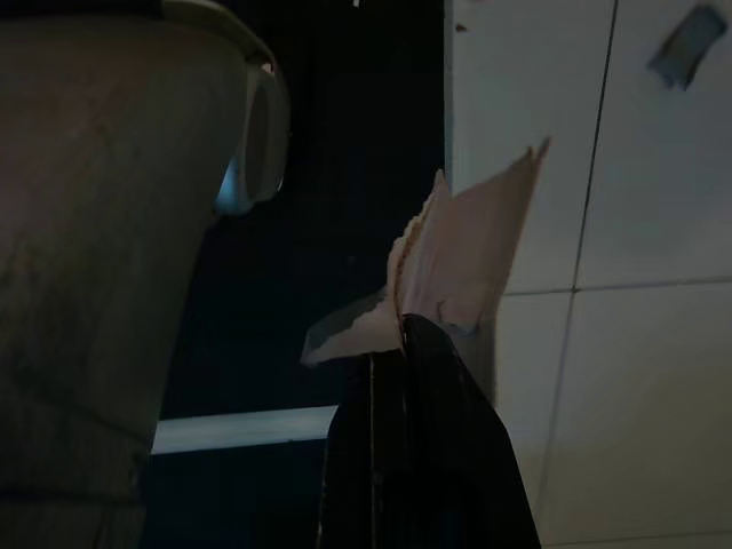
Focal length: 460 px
Can you tell how far the surface at (343, 403) is from the camera? In inches, please. Round it. Return JSON.
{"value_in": 3}
Find the distance between the surface at (455, 387) and the camera. In inches, please. Round it. Return JSON.
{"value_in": 3}
Can you tell how far the surface at (459, 391) is from the camera? In inches, please. Round it. Return JSON.
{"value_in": 3}
What depth does the camera see the surface at (421, 348) at? In inches, please. Round it. Return JSON.
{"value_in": 3}
